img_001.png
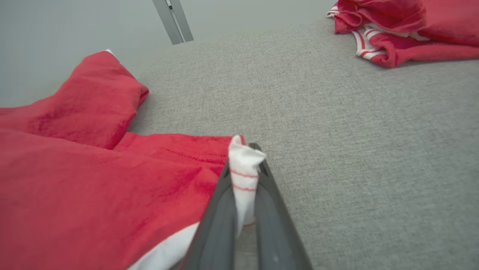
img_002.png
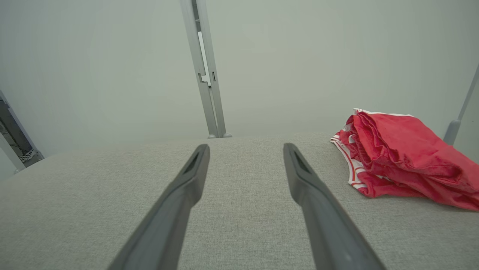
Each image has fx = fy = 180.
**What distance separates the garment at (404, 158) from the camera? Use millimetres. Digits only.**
219

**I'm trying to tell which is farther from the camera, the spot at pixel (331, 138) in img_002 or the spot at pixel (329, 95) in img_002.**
spot at pixel (329, 95) in img_002

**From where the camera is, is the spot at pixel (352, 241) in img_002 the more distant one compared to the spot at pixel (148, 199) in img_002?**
No.

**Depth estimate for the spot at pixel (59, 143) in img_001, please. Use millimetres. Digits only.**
109

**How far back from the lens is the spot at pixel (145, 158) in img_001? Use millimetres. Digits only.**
112

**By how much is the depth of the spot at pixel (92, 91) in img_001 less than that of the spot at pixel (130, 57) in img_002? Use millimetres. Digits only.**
548

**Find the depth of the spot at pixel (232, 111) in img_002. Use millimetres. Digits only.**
762

